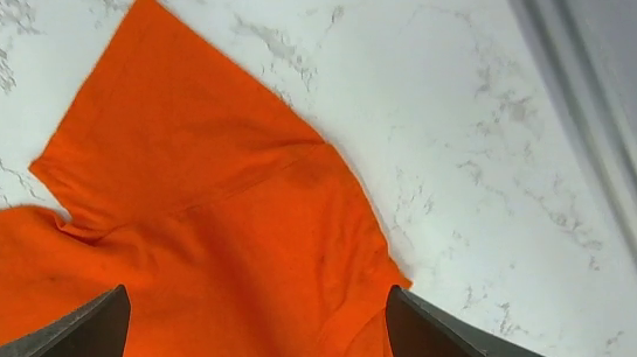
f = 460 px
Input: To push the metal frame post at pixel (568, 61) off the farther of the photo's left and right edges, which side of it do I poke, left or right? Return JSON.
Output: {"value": "right"}
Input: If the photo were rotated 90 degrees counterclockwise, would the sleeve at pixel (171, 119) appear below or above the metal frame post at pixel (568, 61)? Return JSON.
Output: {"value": "below"}
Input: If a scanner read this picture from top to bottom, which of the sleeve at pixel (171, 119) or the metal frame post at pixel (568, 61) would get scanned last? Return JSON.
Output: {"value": "the sleeve"}
